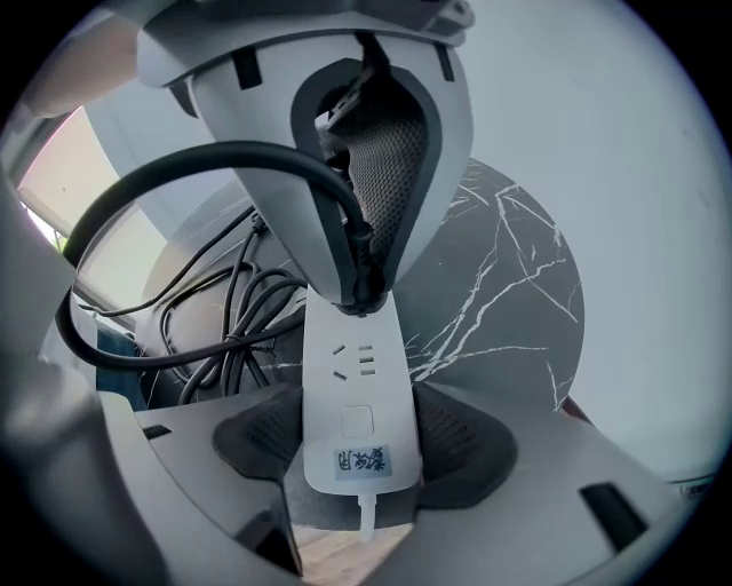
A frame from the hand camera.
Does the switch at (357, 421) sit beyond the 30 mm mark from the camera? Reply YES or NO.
YES.
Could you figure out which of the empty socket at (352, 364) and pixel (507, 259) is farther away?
Probably pixel (507, 259).
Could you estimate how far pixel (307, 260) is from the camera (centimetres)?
I'd say 6.1 cm.
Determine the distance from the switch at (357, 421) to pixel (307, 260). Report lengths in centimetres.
It comes to 6.4 cm.
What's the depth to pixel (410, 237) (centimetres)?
I'd estimate 7.0 cm.
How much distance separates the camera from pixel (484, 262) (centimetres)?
Estimated at 15.1 cm.
